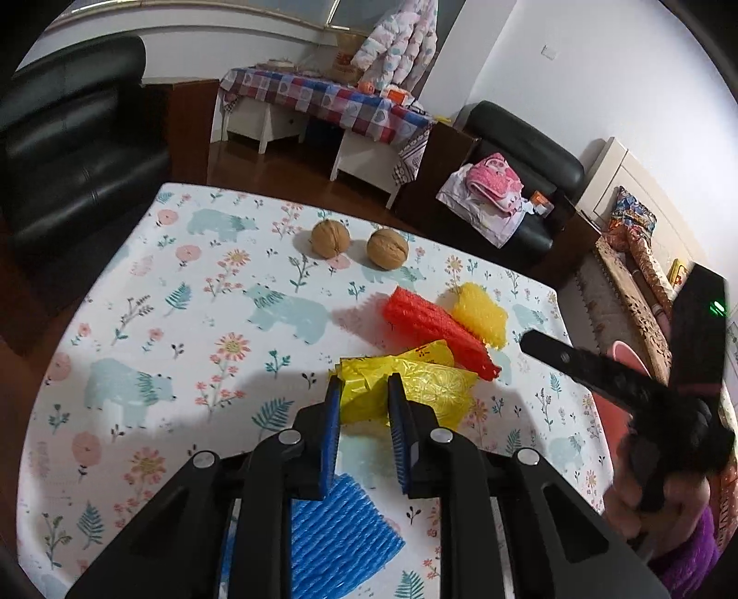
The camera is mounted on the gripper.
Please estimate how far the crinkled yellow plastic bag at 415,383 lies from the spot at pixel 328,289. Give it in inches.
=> 4.7
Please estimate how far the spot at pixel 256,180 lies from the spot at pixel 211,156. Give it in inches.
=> 17.7
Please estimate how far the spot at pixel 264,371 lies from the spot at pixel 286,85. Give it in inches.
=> 63.3
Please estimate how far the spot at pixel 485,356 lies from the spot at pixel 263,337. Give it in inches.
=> 6.3
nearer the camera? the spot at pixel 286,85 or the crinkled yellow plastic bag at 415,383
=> crinkled yellow plastic bag at 415,383
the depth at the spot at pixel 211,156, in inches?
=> 51.8
